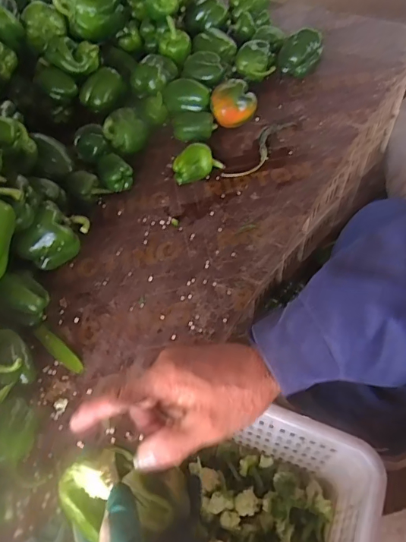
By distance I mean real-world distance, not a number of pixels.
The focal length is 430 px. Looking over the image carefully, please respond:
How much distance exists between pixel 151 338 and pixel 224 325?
92 mm

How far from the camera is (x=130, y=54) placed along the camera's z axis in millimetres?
869

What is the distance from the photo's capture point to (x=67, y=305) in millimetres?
565

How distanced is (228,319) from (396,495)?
50.7 centimetres

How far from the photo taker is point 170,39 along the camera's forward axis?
2.683 ft

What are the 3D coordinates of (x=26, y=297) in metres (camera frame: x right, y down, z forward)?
(-0.218, 0.032, 0.531)

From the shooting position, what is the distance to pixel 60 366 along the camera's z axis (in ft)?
1.696

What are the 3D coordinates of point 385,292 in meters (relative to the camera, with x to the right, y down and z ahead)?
(0.136, 0.016, 0.318)

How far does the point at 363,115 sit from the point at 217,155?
27.3cm

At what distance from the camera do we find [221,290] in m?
0.556

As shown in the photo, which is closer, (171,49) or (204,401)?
(204,401)

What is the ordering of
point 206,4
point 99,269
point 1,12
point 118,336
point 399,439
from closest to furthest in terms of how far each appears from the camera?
point 118,336
point 99,269
point 399,439
point 1,12
point 206,4

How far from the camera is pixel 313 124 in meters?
0.730

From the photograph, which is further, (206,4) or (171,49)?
(206,4)

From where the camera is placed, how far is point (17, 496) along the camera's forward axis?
43.2 cm

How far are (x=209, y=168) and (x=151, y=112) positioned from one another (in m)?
0.171

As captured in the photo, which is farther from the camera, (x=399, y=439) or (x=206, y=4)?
(x=206, y=4)

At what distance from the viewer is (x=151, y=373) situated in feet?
1.068

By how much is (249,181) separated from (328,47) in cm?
46.4

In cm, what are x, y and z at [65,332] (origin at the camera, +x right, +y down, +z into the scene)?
(-17.4, 7.7, 54.3)

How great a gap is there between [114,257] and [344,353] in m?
0.371

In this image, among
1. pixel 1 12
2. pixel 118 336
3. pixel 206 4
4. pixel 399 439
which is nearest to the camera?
pixel 118 336

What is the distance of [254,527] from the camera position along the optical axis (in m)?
0.676
